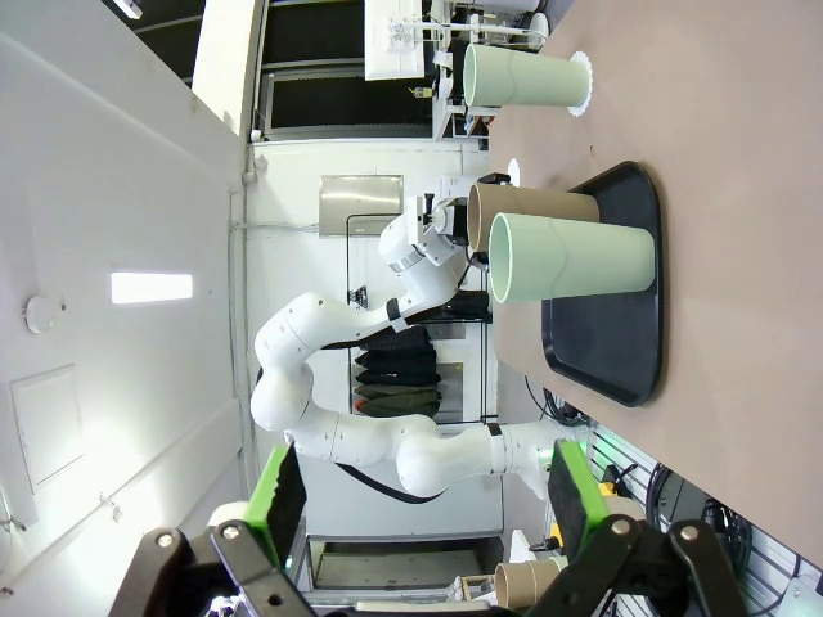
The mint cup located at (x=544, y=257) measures 7.2 cm across.
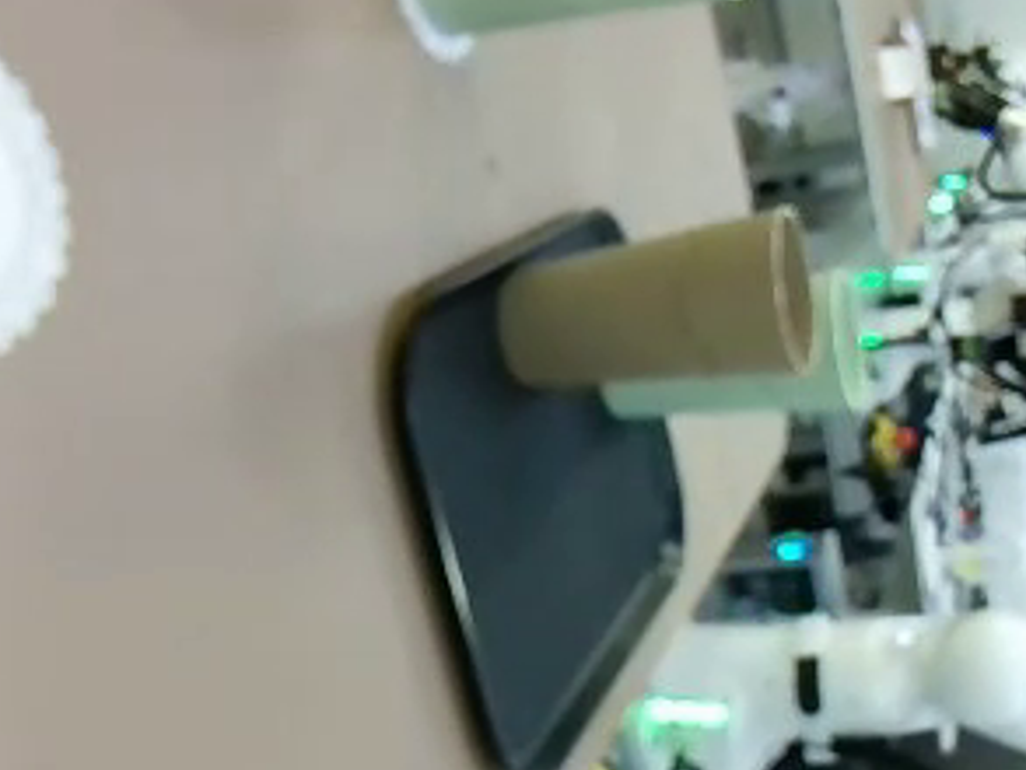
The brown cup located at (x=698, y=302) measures 6.9 cm across.
